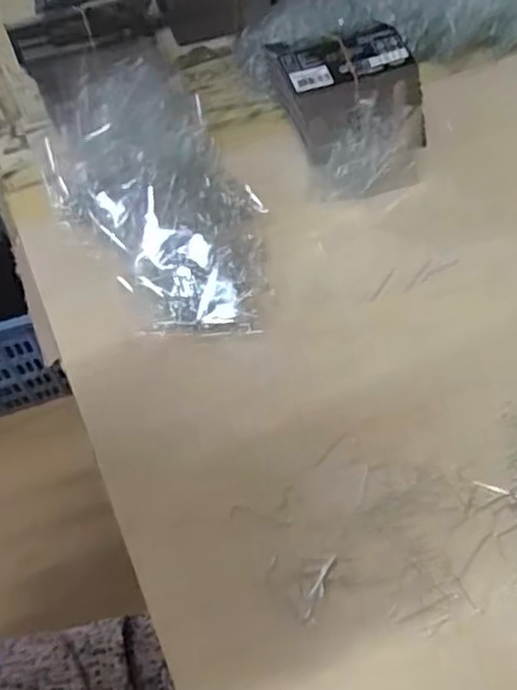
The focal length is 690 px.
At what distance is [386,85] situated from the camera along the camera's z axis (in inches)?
19.91

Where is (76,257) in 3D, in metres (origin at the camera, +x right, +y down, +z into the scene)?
(-0.132, -0.064, 0.495)

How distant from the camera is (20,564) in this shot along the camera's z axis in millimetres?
1092

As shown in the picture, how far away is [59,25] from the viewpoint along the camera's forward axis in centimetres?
54.8

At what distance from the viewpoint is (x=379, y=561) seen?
367 mm

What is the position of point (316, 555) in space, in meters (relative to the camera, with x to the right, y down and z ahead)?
(0.031, 0.112, 0.369)

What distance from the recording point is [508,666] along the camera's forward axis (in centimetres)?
33.6

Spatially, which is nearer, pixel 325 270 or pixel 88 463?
pixel 325 270

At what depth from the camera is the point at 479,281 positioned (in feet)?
1.55

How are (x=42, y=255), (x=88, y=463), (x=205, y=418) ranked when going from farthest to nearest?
1. (x=88, y=463)
2. (x=42, y=255)
3. (x=205, y=418)

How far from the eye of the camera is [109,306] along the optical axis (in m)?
0.47

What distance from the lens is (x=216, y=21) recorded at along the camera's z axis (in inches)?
25.01

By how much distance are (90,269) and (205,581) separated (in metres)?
0.23

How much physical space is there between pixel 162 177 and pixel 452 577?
327mm

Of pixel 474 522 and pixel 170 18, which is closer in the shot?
pixel 474 522

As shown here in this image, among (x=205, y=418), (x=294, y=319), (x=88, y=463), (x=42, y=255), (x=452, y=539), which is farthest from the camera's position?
(x=88, y=463)

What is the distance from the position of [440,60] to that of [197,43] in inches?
9.01

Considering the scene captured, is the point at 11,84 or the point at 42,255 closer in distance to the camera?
the point at 42,255

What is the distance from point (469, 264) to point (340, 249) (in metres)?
0.09

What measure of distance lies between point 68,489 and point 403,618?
3.000ft

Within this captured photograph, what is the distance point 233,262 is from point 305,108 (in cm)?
13.1

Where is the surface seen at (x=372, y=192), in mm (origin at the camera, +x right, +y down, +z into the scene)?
(87, -117, 522)

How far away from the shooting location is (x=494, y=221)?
507mm
